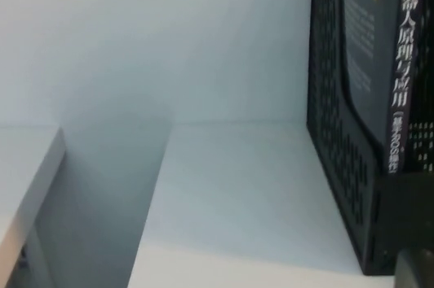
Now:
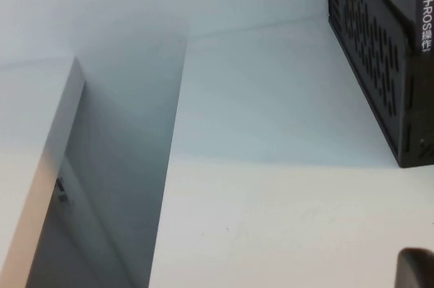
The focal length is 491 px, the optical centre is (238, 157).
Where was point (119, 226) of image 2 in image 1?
out of view
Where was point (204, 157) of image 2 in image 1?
[176, 244]
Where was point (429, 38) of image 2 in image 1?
[396, 161]
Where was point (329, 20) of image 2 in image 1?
[307, 125]
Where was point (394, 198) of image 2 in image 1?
out of view
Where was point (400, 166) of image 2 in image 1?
[364, 274]
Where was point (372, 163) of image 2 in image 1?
[337, 269]
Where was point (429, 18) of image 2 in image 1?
[397, 144]
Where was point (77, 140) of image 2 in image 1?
[48, 208]
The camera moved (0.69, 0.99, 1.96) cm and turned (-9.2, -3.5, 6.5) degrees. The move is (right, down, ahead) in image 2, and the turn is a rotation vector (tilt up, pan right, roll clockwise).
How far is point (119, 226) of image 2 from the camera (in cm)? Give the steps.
Same point in image 1: out of view, so can't triangulate
Depth by eye ≈ 80.9 cm
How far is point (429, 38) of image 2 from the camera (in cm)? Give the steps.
Same point in image 1: (396, 161)
Lens distortion: small
Corrected for the turn = (396, 161) rotated by (9.2, 3.5, -6.5) degrees = (427, 60)
Shift in y = 60 − 38 = 22 px
Pixels from centre = 60 − 157 = -97 px
Depth = (focal length × move down − pixels from centre × move ahead) ÷ shift = (491 × 0.99 − (-97) × 1.96) ÷ 22 = (486.09 − (-190.12)) ÷ 22 = 676.21 ÷ 22 = 30.7 cm
